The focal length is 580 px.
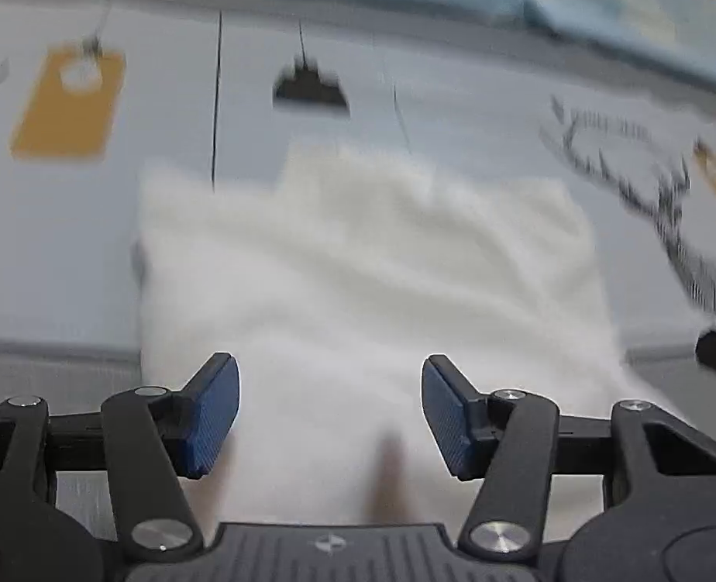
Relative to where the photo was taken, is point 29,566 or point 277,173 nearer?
point 29,566

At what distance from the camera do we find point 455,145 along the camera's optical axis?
15.39 inches

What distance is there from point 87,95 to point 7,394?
0.199 m

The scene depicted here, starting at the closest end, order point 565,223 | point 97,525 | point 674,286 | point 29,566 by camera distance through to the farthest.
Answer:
point 29,566 → point 97,525 → point 565,223 → point 674,286

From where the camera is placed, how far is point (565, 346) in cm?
24.1

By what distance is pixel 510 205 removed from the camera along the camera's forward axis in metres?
0.281

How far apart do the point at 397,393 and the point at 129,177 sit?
18.7 centimetres

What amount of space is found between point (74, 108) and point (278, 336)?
8.36 inches

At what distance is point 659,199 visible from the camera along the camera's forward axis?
43.6cm

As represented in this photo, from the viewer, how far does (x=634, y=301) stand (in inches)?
13.71

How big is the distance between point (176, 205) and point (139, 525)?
18.2cm

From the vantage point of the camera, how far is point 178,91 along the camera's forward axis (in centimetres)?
34.0

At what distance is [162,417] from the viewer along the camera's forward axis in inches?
3.96

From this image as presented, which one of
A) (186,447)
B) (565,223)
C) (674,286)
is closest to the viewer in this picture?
(186,447)

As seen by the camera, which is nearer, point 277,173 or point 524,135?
point 277,173

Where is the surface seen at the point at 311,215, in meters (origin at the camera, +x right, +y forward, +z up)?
(-0.021, 0.251, 0.033)

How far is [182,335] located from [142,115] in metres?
0.187

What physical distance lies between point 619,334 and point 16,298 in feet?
1.076

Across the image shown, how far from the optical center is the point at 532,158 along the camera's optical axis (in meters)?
0.410

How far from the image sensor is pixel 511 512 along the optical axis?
6.9 cm

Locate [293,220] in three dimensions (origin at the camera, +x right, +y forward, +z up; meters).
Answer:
(-0.028, 0.243, 0.030)

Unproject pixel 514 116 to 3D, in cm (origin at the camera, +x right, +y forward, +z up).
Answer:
(12.7, 43.9, 13.9)

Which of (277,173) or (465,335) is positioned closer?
(465,335)
